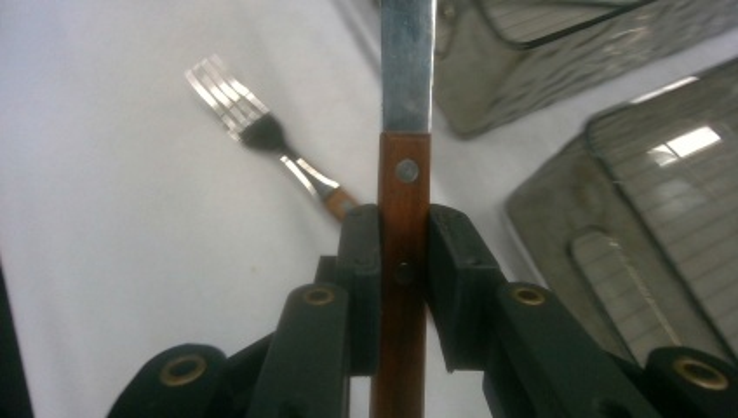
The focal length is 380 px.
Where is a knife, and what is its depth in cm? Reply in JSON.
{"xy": [406, 215], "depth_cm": 8.8}
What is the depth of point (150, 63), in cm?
22.5
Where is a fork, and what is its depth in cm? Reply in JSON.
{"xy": [253, 124], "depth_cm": 21.5}
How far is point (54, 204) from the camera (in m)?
0.193
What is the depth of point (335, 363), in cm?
5.1
